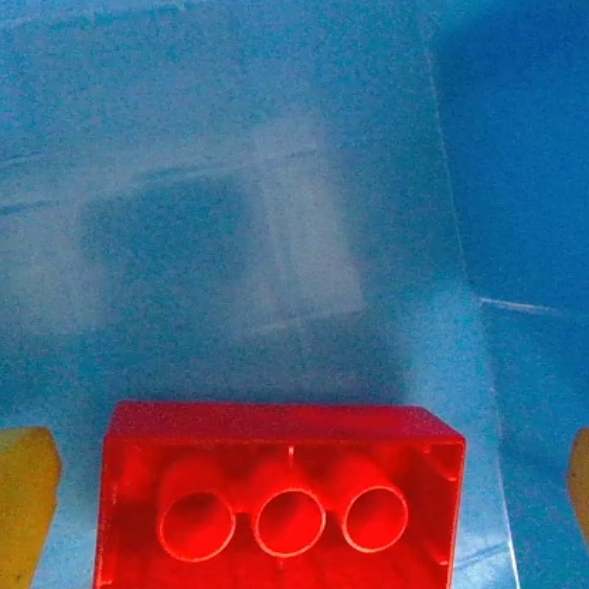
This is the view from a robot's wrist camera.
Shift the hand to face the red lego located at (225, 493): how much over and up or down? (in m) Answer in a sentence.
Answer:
To line the gripper up with the red lego located at (225, 493), it should move 0.017m left and 0.011m down.
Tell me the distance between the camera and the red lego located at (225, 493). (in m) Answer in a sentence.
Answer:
Looking through the camera, the red lego located at (225, 493) is about 0.100m away.
